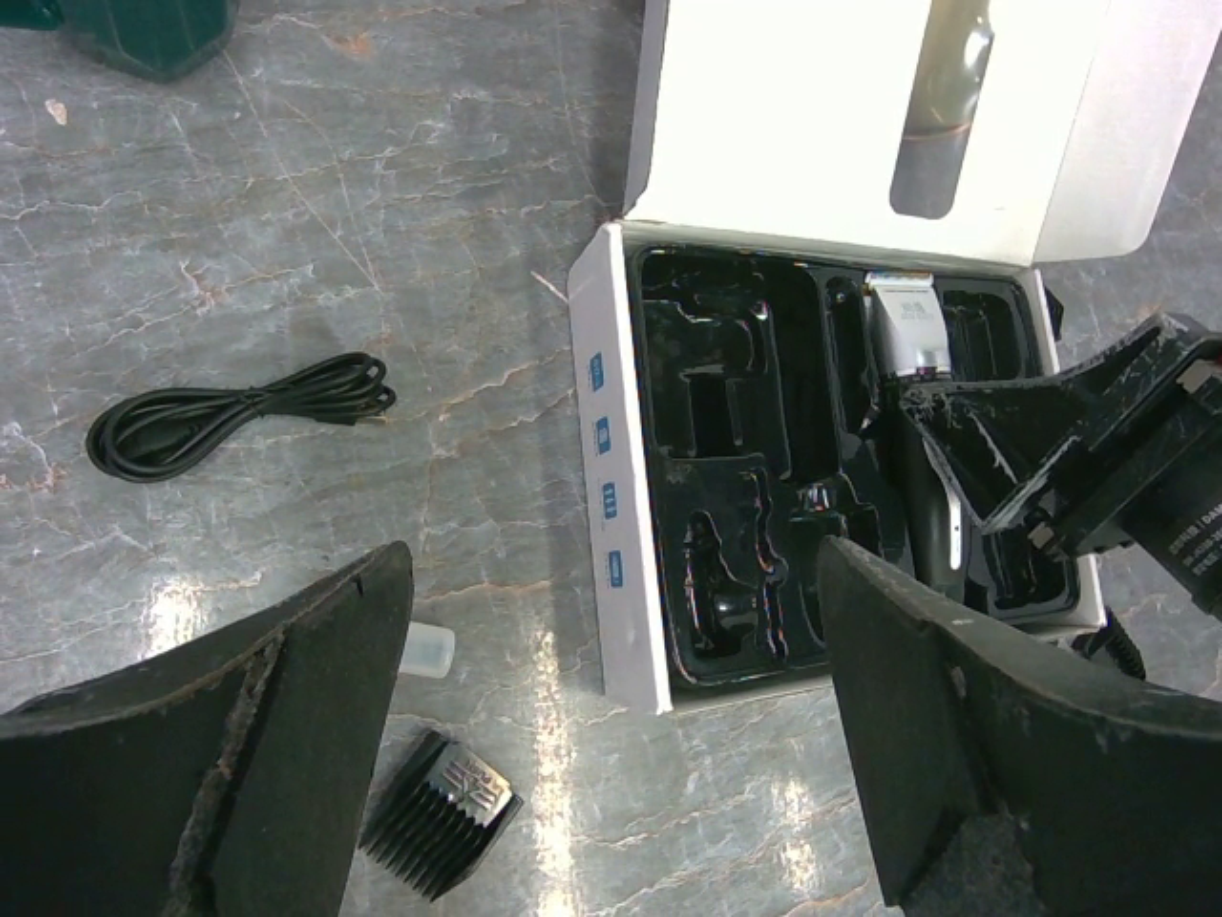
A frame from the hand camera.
What's the z-distance of the comb guard near [440, 839] from the camera, in cm? Reply in plain English.
Answer:
The camera is 29.7 cm from the comb guard near [440, 839].
Determine the physical width of the comb guard near [440, 839]. Report lengths in cm. Reply in plain English.
Answer:
I'd estimate 4.9 cm.
